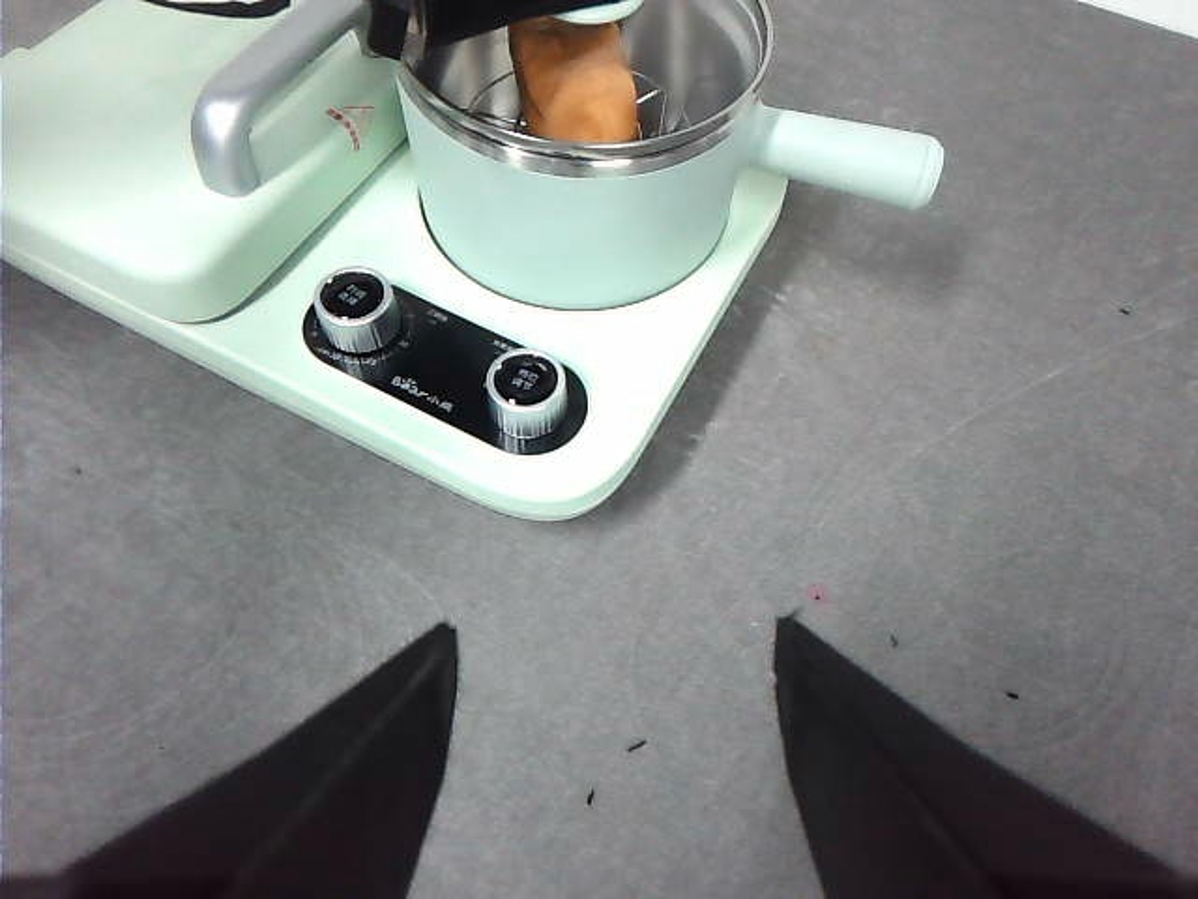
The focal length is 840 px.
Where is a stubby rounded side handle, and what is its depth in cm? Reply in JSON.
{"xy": [884, 163], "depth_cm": 35.8}
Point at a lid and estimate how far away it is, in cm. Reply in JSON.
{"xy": [109, 210], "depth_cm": 35.8}
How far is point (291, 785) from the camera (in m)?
0.08
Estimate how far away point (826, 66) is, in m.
0.57
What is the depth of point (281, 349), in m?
0.37
